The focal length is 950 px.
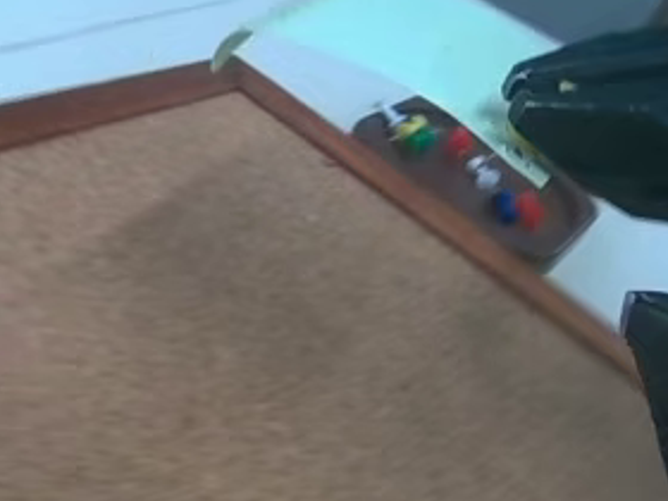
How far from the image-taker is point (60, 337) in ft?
0.659

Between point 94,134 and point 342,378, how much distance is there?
106 mm

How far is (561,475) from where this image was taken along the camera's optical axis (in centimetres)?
23.8

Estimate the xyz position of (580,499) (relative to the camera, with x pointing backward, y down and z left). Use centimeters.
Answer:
(-23.4, 6.0, -5.9)

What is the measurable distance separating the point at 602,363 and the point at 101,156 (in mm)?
160

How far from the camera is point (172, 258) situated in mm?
239

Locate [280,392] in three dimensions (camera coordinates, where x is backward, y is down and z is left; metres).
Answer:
(-0.218, 0.033, 0.013)

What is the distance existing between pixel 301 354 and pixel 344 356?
0.013 m

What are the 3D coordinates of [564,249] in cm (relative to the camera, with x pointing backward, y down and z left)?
(-33.7, 0.0, -7.9)

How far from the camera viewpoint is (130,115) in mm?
288

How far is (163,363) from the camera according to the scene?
0.682ft

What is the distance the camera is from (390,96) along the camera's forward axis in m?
0.404

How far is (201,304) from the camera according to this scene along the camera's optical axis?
230mm

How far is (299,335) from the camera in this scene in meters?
0.238

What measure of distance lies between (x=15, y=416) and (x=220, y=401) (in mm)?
47

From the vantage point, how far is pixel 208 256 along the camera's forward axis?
0.247 meters

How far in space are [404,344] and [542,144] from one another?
98 mm
